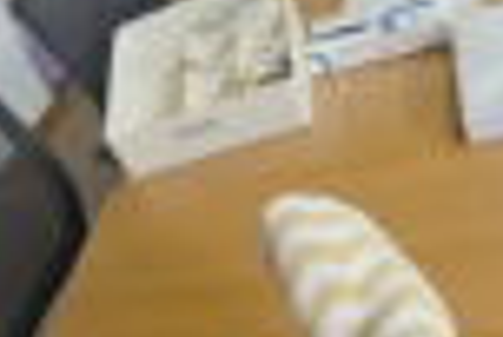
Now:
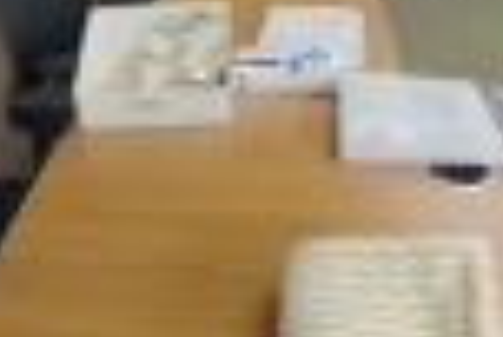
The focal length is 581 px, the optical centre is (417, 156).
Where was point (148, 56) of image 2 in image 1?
[188, 65]
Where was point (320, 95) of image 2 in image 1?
[430, 53]
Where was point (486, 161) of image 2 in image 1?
out of view
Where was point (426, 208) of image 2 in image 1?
out of view
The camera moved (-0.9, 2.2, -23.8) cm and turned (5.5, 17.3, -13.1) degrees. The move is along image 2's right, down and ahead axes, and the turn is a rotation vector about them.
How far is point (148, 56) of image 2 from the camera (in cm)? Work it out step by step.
In image 1: (188, 65)
Lens distortion: too large to triangulate
Depth ~ 72.1 cm
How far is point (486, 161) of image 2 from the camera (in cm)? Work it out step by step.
In image 1: out of view, so can't triangulate
Depth ~ 72.8 cm
